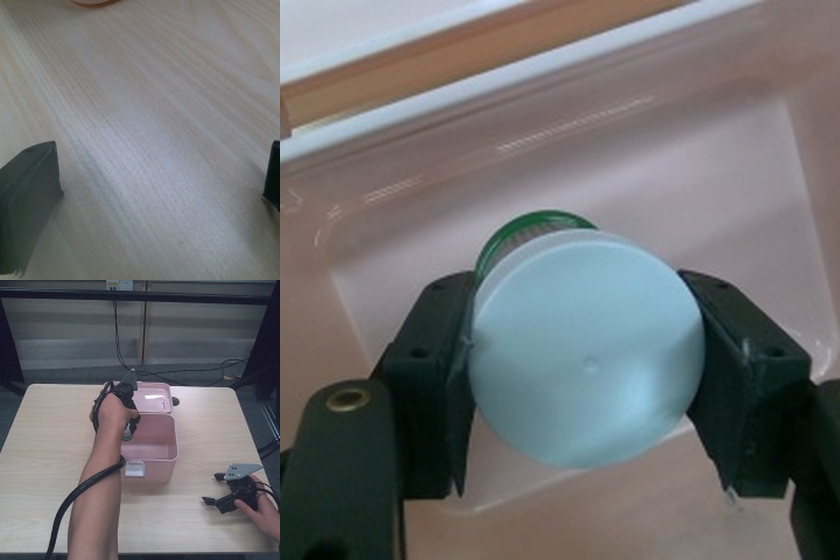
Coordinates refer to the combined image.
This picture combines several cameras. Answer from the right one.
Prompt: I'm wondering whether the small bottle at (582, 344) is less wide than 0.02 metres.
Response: nope

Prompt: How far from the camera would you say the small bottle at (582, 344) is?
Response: 3.4 inches

